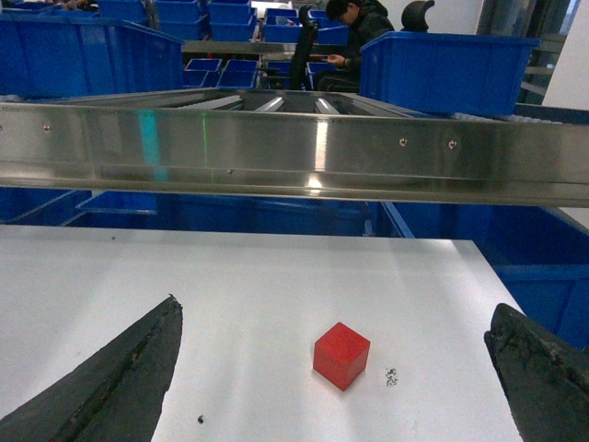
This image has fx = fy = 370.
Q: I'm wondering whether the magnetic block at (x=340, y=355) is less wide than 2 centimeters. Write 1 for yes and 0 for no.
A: 0
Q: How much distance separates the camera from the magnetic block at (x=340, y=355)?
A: 30.8 centimeters.
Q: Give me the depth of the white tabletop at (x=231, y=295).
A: It's about 42.5 centimeters away.
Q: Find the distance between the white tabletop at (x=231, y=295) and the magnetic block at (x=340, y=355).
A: My estimate is 16.6 centimeters.
